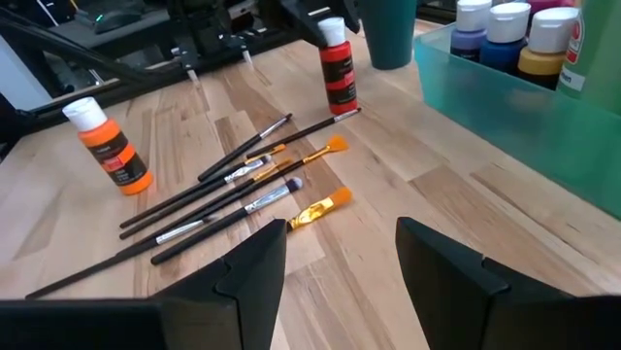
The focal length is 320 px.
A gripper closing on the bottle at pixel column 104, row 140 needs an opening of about 0.03 m.
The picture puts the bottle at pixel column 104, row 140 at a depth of 0.29 m.
